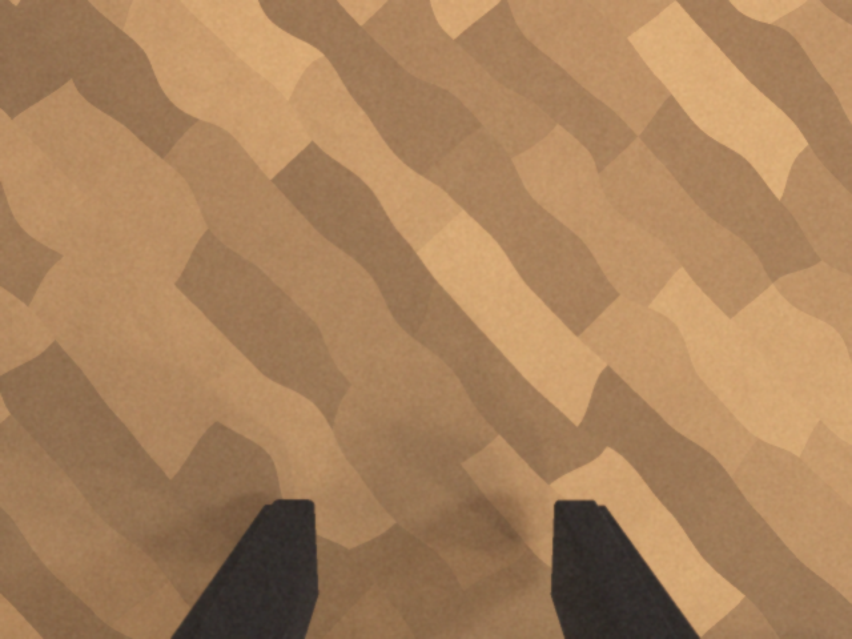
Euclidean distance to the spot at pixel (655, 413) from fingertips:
0.066 metres
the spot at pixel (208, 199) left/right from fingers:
left: 0.057 metres
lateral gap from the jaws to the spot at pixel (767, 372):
right: 0.087 metres
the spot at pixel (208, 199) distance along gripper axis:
0.027 metres
